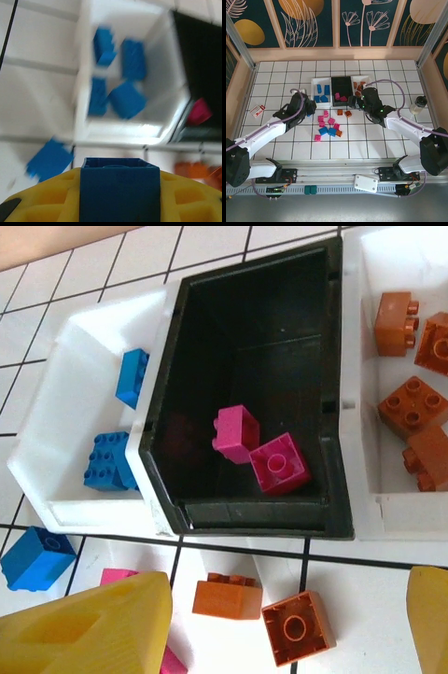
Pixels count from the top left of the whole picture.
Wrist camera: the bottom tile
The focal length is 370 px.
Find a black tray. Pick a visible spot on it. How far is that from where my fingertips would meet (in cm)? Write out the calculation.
Where the fingertips would meet: pixel (287, 589), depth ≈ 9.3 cm
Black tray: pixel (251, 320), depth ≈ 29.0 cm
Ahead = object depth − fingertip depth = 29.0 − 9.3 = 19.7 cm
Right of the fingertips ≈ -2.4 cm
Down from the fingertips ≈ -14.0 cm
Total distance = √(ahead² + right² + down²) = √(19.7² + (-2.4)² + (-14.0)²) = 24.3 cm
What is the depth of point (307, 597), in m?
0.210
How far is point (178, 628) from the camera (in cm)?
25.2
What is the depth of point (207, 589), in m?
0.222
